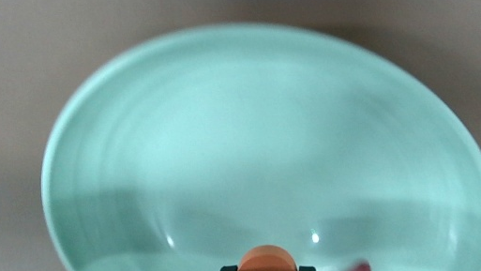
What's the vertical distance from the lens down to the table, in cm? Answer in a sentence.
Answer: The camera is 14.2 cm above the table.
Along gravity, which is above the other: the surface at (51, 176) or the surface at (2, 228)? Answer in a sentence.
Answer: The one that's higher is the surface at (51, 176).
